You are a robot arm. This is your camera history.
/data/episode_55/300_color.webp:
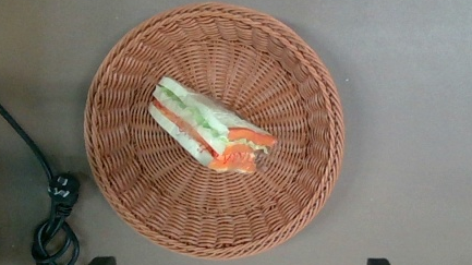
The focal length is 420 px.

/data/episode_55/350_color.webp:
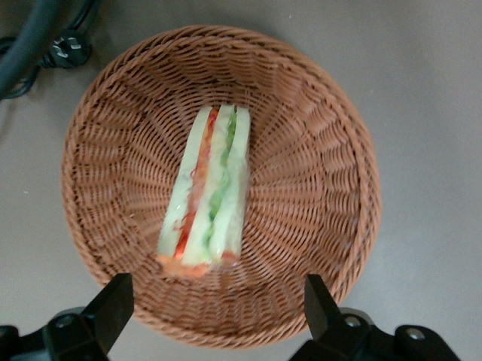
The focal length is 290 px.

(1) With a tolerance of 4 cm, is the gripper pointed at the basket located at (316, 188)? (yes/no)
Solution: no
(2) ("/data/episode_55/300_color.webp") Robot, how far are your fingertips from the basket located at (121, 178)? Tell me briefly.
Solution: About 37.9 cm straight-line.
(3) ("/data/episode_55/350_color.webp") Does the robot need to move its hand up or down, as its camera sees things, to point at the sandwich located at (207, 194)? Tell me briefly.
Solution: I'd say up.
